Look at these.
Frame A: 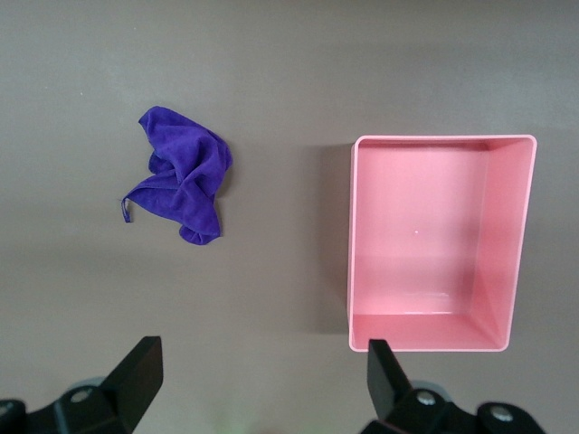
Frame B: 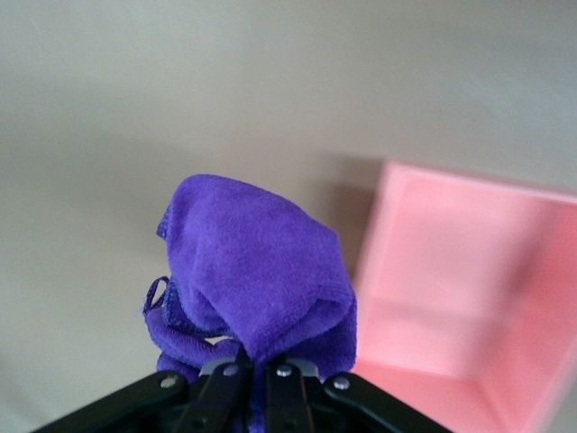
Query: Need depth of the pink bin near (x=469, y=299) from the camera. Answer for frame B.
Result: 46.9 centimetres
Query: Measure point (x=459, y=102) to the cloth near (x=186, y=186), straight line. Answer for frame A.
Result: 44.6 centimetres
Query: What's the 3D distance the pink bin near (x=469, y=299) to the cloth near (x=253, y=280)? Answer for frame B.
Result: 43.2 centimetres
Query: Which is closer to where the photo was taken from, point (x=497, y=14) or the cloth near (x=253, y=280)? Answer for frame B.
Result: the cloth near (x=253, y=280)
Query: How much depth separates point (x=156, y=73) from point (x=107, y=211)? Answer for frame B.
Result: 6.9 centimetres
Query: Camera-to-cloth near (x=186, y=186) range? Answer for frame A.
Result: 54.1 centimetres
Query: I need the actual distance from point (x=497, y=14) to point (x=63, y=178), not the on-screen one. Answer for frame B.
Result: 55.3 centimetres
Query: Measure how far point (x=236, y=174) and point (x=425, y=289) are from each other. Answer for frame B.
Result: 29.3 centimetres
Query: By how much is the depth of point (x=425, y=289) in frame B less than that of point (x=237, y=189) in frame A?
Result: 11.9 centimetres
